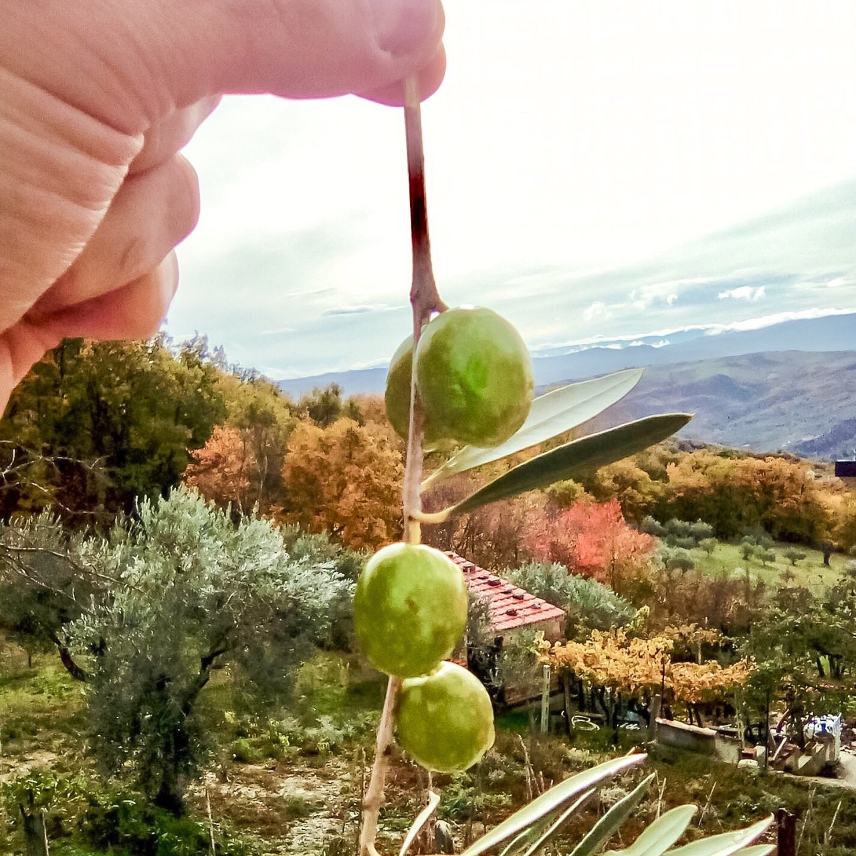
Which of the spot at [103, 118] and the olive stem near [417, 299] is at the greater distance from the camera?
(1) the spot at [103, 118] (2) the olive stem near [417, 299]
(1) the spot at [103, 118]
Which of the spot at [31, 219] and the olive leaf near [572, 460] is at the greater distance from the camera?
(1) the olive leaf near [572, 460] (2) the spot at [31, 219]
(2) the spot at [31, 219]
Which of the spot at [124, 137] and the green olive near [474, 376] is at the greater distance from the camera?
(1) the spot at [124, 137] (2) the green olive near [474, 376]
(1) the spot at [124, 137]
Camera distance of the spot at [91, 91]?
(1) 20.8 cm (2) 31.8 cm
(1) 20.8 cm
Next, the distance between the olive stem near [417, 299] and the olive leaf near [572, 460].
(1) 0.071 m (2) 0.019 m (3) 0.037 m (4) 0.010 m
(3) 0.037 m
